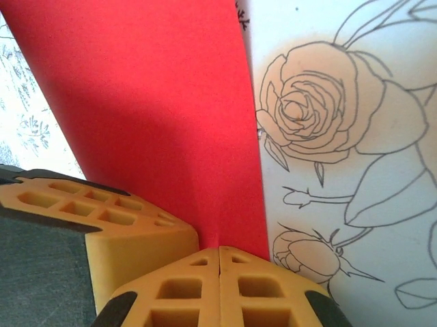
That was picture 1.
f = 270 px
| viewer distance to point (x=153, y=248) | 81 millimeters. |
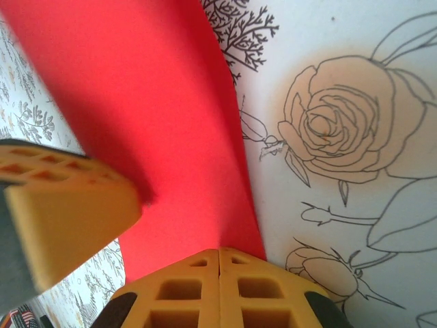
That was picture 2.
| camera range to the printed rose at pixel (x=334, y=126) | 57 millimeters. |
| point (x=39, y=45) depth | 134 millimeters. |
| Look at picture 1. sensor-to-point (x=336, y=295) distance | 68 millimeters. |
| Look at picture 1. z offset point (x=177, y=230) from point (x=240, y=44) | 24 millimeters. |
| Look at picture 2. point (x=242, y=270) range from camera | 75 millimeters. |
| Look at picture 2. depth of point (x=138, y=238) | 130 millimeters. |
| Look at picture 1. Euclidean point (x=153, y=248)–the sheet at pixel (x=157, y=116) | 42 millimeters. |
